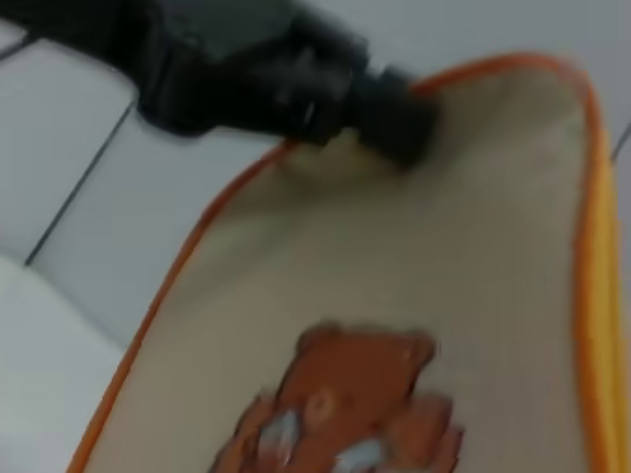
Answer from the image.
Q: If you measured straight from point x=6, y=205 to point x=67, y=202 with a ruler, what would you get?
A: 54 mm
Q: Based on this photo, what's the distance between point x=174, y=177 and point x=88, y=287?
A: 109 mm
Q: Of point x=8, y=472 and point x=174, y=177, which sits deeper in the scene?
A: point x=174, y=177
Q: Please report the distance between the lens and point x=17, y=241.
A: 898 mm
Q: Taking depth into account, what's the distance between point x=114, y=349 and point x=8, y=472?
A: 360 mm
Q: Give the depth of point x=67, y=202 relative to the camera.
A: 917 mm
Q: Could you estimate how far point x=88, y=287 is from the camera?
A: 881 mm
